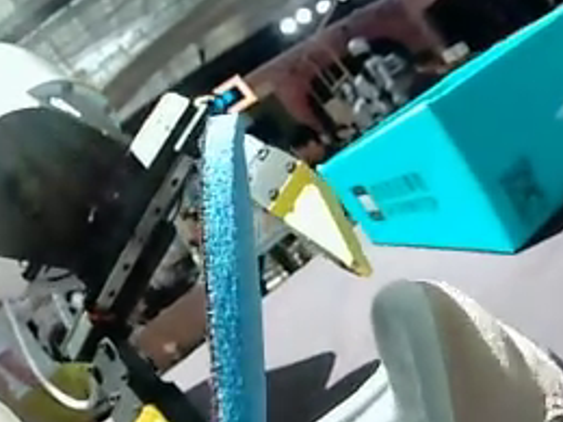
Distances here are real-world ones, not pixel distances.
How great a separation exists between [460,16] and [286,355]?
6071 mm

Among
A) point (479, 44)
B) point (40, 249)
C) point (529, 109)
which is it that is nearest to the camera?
point (40, 249)

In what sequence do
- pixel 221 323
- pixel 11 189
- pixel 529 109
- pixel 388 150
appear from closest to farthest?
1. pixel 221 323
2. pixel 11 189
3. pixel 529 109
4. pixel 388 150

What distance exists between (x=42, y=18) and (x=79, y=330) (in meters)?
6.276

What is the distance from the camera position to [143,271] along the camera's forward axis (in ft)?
0.660

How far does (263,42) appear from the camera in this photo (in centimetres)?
622.2

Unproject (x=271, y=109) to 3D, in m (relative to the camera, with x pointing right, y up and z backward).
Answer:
(-0.125, 1.460, -6.413)

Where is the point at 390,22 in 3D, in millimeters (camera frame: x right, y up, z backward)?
(1455, 2568, -5648)

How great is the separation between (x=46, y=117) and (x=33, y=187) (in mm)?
29

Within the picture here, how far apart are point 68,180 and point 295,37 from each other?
642.9cm

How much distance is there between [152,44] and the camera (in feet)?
20.464

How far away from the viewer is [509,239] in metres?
0.340

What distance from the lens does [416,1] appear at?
5482mm

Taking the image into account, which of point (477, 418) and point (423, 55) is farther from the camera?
point (423, 55)

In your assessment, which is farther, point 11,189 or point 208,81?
point 208,81

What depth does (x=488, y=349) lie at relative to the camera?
9.6 centimetres

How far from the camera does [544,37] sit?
35.8 cm

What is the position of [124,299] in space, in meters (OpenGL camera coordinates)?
(-0.072, -0.039, -0.198)

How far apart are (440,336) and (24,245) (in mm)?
166

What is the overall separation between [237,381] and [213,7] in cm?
679.7

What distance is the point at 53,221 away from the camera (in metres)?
0.179

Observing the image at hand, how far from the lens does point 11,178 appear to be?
0.159 metres

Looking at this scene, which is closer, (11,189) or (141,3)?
(11,189)
